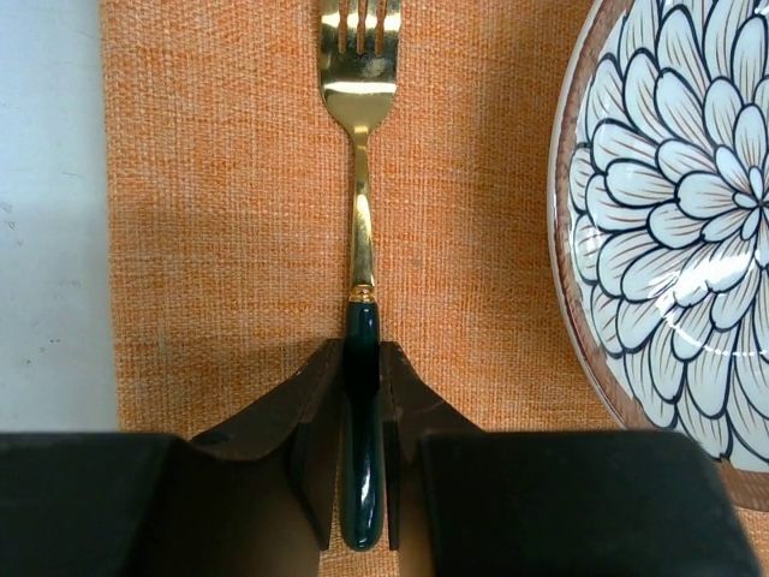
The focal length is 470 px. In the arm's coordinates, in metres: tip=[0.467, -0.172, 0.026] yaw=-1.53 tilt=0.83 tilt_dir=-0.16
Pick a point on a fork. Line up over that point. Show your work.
Fork: at (358, 42)
Going straight down, the gripper lands at: (369, 346)
Gap right in the image: about -0.002 m
Gap up in the image: about 0.090 m
Image right, in the arm's axes = (cos(yaw), sin(yaw)) = (cos(-1.53), sin(-1.53)) = (0.041, -0.999)
Image up, in the arm's axes = (-sin(yaw), cos(yaw)) = (0.999, 0.041)
Move = gap right * image right + gap up * image up = -0.002 * (0.041, -0.999) + 0.090 * (0.999, 0.041) = (0.090, 0.006) m
New position = tip + move = (0.467, -0.172) + (0.090, 0.006) = (0.557, -0.166) m
Distance to move = sqrt(0.090^2 + 0.006^2) = 0.090 m
Already lined up (within 0.02 m)? 0.090 >= 0.02, so no
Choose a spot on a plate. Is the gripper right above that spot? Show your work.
Plate: at (657, 192)
Going straight down, the gripper lands at: (369, 346)
Gap right in the image: about 0.101 m
Gap up in the image: about 0.049 m
Image right, in the arm's axes = (cos(yaw), sin(yaw)) = (cos(-1.53), sin(-1.53)) = (0.041, -0.999)
Image up, in the arm's axes = (-sin(yaw), cos(yaw)) = (0.999, 0.041)
Move = gap right * image right + gap up * image up = 0.101 * (0.041, -0.999) + 0.049 * (0.999, 0.041) = (0.053, -0.099) m
New position = tip + move = (0.467, -0.172) + (0.053, -0.099) = (0.520, -0.271) m
Distance to move = sqrt(0.053^2 + (-0.099)^2) = 0.112 m
Lined up (within 0.02 m)? 0.112 >= 0.02, so no
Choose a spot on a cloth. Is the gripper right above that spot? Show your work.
Cloth: at (231, 165)
Going straight down, the gripper lands at: (369, 346)
Gap right in the image: about -0.039 m
Gap up in the image: about 0.054 m
Image right, in the arm's axes = (cos(yaw), sin(yaw)) = (cos(-1.53), sin(-1.53)) = (0.041, -0.999)
Image up, in the arm's axes = (-sin(yaw), cos(yaw)) = (0.999, 0.041)
Move = gap right * image right + gap up * image up = -0.039 * (0.041, -0.999) + 0.054 * (0.999, 0.041) = (0.052, 0.041) m
New position = tip + move = (0.467, -0.172) + (0.052, 0.041) = (0.519, -0.131) m
Distance to move = sqrt(0.052^2 + 0.041^2) = 0.066 m
Lined up (within 0.02 m)? 0.066 >= 0.02, so no
